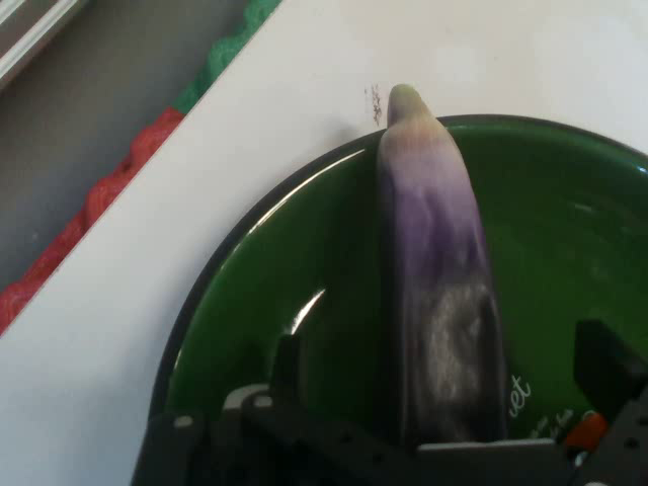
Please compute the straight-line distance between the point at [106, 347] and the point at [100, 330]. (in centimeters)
0.7
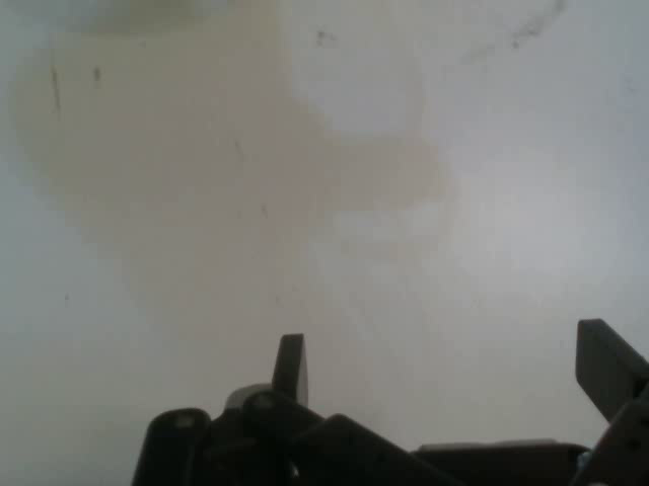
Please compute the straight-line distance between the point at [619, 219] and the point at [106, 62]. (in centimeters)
31.2
